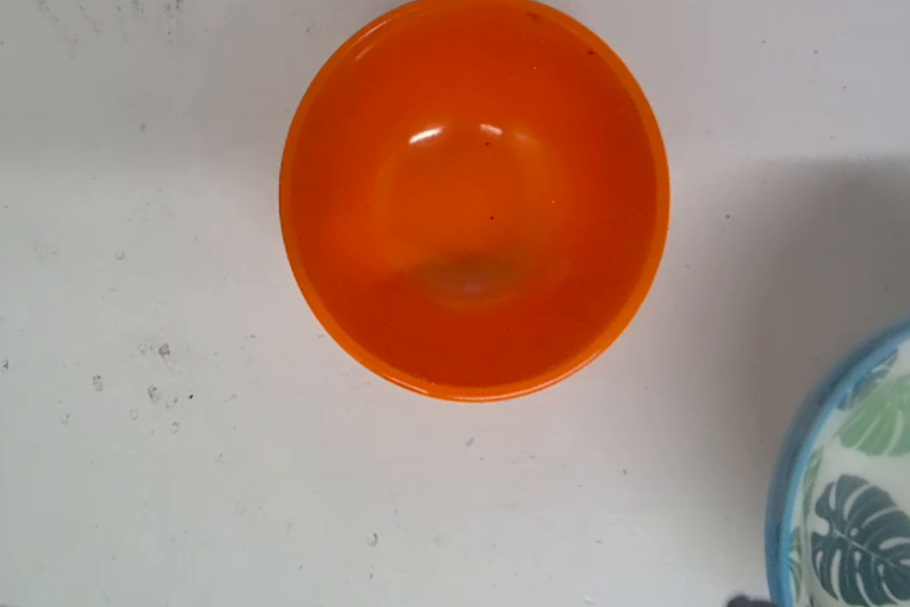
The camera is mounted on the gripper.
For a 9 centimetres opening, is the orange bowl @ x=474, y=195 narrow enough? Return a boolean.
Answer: False
